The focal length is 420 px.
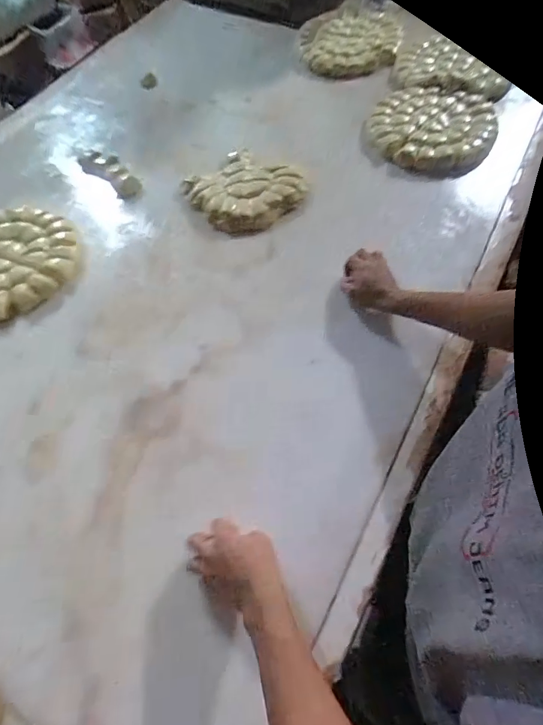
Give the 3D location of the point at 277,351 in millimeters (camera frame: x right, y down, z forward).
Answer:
(10, -17, 674)

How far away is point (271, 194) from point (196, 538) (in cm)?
63.2

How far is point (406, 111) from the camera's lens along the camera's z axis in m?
0.927

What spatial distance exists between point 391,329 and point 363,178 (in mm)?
372

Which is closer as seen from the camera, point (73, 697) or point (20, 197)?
point (73, 697)

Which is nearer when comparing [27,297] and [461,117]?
[27,297]

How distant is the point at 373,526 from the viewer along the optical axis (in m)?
0.541

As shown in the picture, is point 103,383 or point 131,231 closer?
point 103,383

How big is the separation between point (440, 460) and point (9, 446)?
581 mm

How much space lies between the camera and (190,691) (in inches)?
18.87

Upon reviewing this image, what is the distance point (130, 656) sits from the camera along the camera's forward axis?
496mm

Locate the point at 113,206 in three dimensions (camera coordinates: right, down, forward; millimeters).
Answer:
(-365, -361, 961)

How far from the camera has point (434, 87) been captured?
941 millimetres

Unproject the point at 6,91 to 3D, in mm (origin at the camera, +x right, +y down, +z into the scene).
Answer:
(-1276, -1302, 1999)

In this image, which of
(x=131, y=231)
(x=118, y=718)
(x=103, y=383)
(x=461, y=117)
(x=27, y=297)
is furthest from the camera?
(x=461, y=117)

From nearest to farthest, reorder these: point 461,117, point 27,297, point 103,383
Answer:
point 103,383
point 27,297
point 461,117

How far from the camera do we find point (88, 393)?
64.5 centimetres

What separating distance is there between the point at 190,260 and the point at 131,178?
260mm

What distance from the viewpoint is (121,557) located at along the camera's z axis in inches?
21.24

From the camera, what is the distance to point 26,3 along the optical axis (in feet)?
6.754

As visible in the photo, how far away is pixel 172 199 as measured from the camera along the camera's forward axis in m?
0.836

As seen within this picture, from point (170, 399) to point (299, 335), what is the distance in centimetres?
23.1

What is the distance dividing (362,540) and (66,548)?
38.2cm
